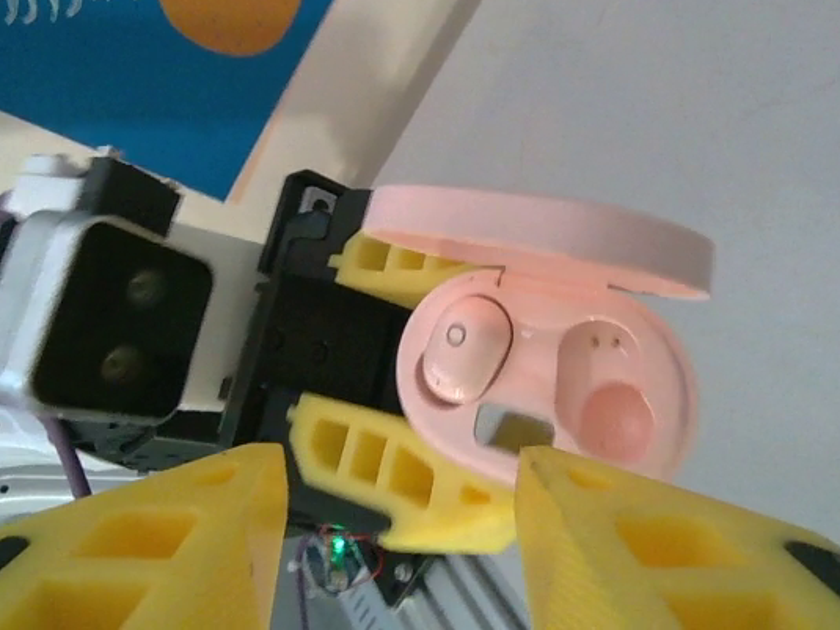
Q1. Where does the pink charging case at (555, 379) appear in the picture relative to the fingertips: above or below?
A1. Above

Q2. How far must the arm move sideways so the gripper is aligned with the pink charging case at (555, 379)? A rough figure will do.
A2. Right: 29 mm

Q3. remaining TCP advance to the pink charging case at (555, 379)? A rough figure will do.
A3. 25 mm

